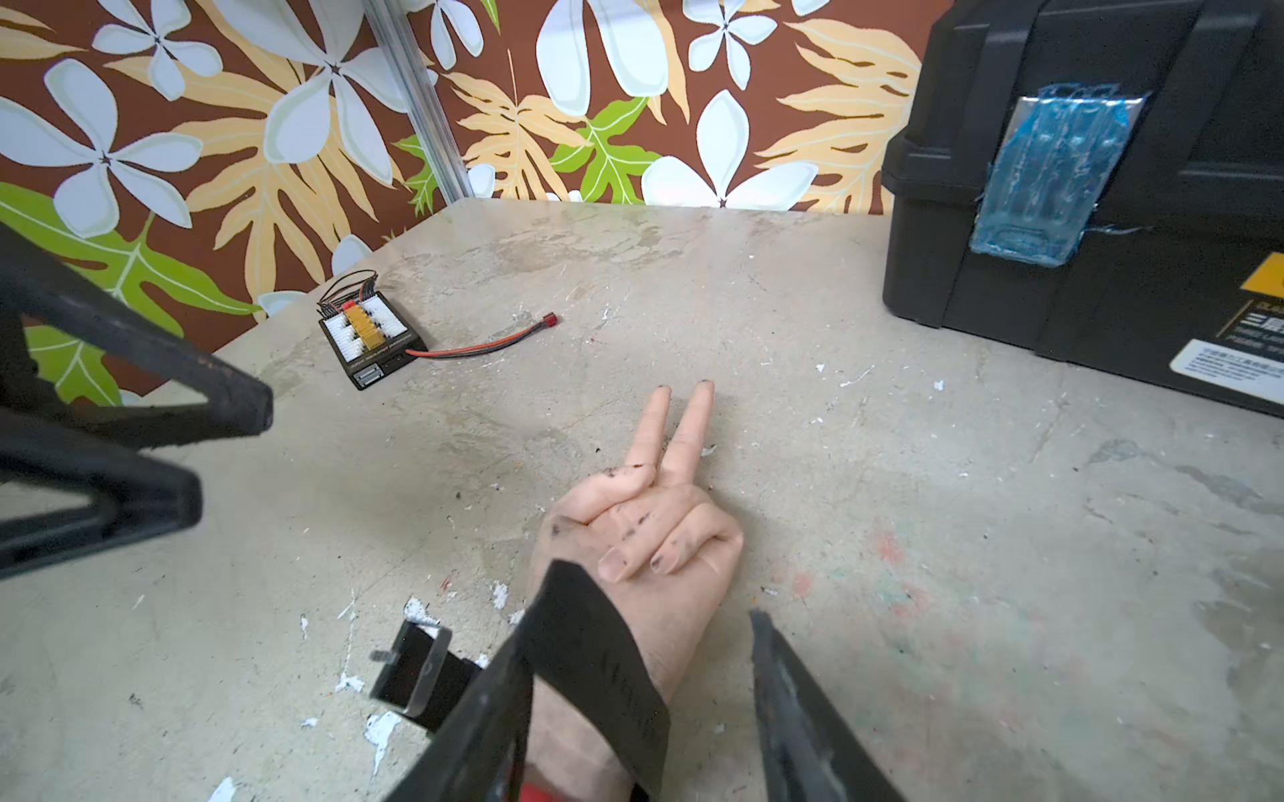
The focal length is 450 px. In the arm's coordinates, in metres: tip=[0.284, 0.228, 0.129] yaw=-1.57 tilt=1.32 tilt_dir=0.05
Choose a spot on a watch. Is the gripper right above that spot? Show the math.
Watch: pixel (598, 652)
Spot straight below the gripper: (697, 791)
Gap right in the picture ≈ -0.011 m
Gap up in the picture ≈ 0.005 m
Picture right, in the arm's axes = (cos(yaw), sin(yaw)) = (cos(-1.57), sin(-1.57)) = (0.001, -1.000)
Picture up, in the arm's axes = (-sin(yaw), cos(yaw)) = (1.000, 0.001)
Move = gap right * picture right + gap up * picture up = -0.011 * (0.001, -1.000) + 0.005 * (1.000, 0.001) = (0.005, 0.011) m
Target = tip + move = (0.284, 0.228) + (0.005, 0.011) = (0.289, 0.239) m
Length of the move = sqrt(0.005^2 + 0.011^2) = 0.012 m
Lined up (within 0.02 m)? 0.012 < 0.02, so yes
